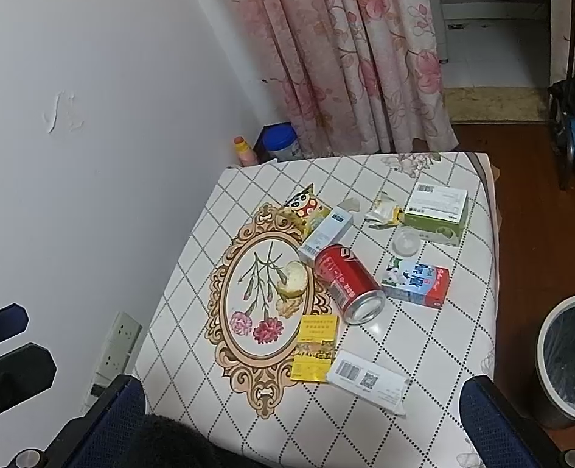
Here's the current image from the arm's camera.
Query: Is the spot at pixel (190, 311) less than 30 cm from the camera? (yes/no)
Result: no
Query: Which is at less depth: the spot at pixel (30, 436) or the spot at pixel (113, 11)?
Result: the spot at pixel (30, 436)
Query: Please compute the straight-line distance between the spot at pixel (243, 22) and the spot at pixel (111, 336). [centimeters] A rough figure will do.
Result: 99 cm
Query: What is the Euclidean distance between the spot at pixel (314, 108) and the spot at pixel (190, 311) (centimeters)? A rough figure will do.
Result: 86 cm
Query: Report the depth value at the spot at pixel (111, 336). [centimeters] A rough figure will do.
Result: 86 cm
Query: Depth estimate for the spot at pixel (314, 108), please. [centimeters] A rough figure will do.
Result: 123 cm
